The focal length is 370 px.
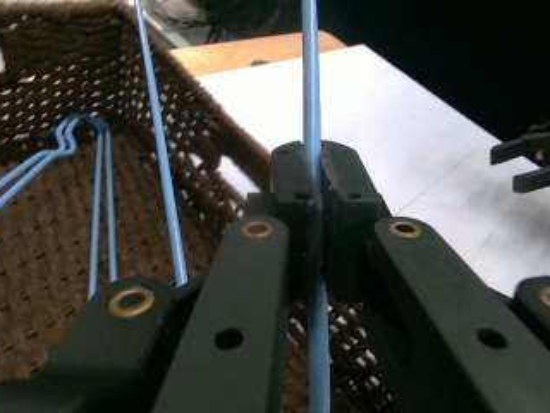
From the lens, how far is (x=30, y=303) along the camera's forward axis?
24.5 centimetres

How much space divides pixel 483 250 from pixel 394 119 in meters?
0.239

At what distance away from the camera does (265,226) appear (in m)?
0.081

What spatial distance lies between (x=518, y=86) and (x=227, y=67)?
0.784 metres

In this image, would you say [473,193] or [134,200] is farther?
[473,193]

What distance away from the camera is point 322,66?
0.612 meters

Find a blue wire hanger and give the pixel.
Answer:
[311, 104]

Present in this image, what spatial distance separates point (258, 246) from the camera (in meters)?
0.074

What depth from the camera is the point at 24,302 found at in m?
0.245

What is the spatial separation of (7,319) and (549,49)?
111.5cm

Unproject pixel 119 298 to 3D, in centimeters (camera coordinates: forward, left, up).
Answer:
(6.4, 2.6, -1.6)

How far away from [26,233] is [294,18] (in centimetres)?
156.1

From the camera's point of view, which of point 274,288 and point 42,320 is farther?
point 42,320

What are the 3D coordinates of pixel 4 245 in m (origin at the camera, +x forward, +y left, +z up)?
(0.265, 0.190, -0.027)

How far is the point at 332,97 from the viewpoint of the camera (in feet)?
1.811

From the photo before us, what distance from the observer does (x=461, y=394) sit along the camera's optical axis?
0.047 meters

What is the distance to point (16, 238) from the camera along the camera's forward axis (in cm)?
27.1

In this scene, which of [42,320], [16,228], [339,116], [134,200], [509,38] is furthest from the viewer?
[509,38]
